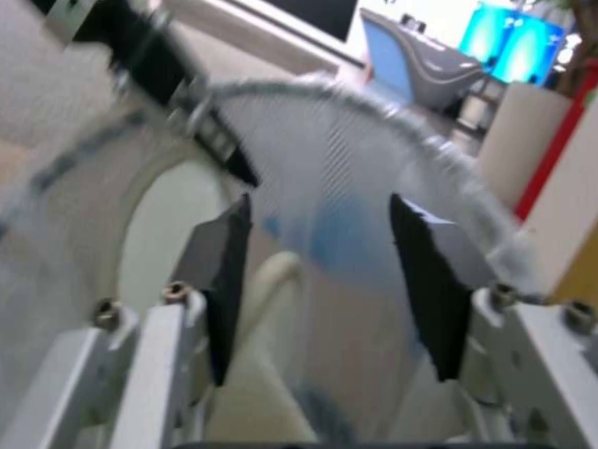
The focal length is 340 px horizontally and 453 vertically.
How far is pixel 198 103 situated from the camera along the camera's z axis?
0.790ft

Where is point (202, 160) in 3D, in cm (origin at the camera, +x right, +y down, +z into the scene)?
(-7.3, -3.6, 25.4)

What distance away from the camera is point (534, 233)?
2.987 ft

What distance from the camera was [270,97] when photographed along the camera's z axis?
252 mm

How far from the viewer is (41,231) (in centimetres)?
19.4

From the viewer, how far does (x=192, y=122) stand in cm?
24.0

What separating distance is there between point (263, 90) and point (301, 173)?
0.055 m

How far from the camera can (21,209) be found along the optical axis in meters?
0.182

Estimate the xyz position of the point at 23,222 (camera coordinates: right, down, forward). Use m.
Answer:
(-0.152, -0.001, 0.182)

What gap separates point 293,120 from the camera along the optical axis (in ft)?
0.832

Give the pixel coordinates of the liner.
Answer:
(350, 203)

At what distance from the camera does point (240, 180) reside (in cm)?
26.4
